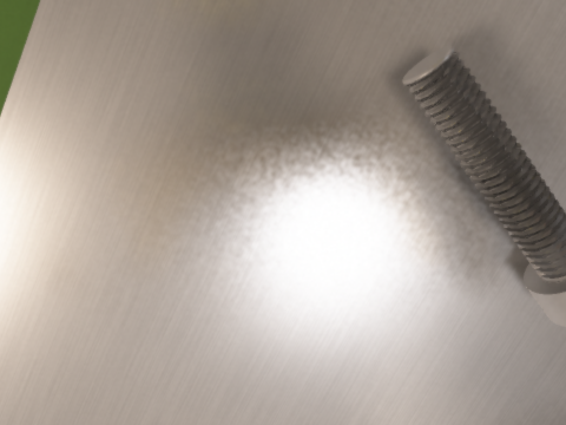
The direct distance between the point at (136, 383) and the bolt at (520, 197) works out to 3.2 inches.
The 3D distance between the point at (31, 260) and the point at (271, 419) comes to 2.3 inches.
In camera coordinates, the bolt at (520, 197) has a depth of 3.8 inches.
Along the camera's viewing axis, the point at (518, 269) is 4.5 inches out.
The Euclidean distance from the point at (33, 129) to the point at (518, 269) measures 3.8 inches.
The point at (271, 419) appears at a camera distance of 4.7 inches.
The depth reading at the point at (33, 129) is 4.0 inches.
